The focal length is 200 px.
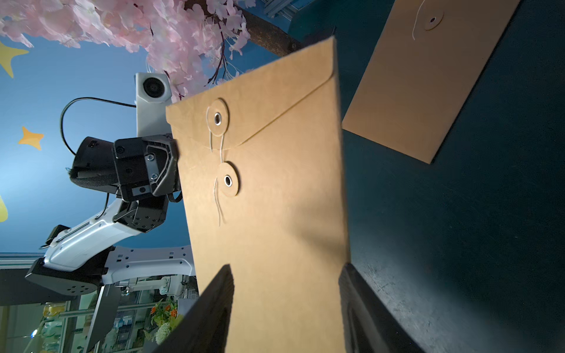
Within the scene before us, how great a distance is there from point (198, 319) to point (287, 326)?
87mm

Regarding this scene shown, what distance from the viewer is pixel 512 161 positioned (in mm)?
188

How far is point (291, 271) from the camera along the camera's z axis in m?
0.118

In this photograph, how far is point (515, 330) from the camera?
6.58 inches

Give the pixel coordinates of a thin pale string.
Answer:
[221,149]

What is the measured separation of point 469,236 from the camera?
0.666 ft

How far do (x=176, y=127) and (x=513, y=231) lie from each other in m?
0.328

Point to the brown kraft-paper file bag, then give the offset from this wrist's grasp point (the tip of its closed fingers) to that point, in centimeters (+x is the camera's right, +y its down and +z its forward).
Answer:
[268, 199], offset (-1.0, -3.1, 2.8)

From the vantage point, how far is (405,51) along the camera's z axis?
30.5 centimetres

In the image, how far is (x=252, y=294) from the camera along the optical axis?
148 millimetres

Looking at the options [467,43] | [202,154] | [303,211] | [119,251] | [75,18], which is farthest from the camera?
[119,251]

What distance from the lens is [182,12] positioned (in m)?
0.350

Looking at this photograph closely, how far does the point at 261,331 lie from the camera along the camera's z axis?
0.480ft

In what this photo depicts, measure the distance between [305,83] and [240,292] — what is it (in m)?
0.153

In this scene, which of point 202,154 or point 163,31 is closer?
point 202,154

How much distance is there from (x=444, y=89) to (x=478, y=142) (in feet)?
0.250

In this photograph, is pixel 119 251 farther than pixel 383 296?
Yes

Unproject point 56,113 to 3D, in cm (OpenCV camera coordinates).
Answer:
(-65.3, -13.5, 56.9)

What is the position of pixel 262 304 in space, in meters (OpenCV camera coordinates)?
(-0.014, 0.092, 0.141)
